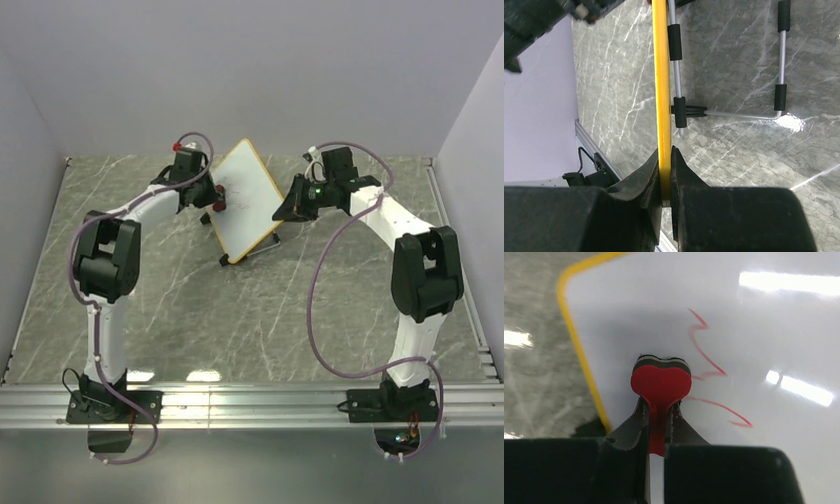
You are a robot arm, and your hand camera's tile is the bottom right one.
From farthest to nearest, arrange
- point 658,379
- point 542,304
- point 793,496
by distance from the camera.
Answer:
point 542,304
point 658,379
point 793,496

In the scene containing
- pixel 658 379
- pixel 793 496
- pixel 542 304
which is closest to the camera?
pixel 793 496

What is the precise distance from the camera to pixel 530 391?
0.158 meters

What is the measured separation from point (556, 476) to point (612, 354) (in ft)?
0.483

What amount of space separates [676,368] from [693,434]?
45 mm

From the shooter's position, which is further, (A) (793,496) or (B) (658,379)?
(B) (658,379)

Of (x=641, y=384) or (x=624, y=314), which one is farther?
(x=624, y=314)

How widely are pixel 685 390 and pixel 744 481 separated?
0.299 ft

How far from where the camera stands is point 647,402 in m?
0.123

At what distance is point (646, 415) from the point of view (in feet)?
0.353

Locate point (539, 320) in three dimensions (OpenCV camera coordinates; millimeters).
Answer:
(-100, -45, 154)

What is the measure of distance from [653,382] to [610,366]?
6.8 cm

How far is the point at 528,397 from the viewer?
0.520 ft

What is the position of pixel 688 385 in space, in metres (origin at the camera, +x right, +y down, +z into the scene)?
(0.010, 0.004, 0.123)

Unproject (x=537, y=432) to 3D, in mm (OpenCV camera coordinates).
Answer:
(-109, 43, 165)

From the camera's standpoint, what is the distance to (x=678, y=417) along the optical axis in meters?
0.109

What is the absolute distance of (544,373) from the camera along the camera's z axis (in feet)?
0.528

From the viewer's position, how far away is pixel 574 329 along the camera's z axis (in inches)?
6.52

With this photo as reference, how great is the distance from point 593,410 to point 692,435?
125mm

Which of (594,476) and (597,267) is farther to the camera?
(597,267)

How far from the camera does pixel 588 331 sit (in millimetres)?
167

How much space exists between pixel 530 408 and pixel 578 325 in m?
0.076

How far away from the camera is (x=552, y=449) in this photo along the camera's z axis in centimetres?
3.4
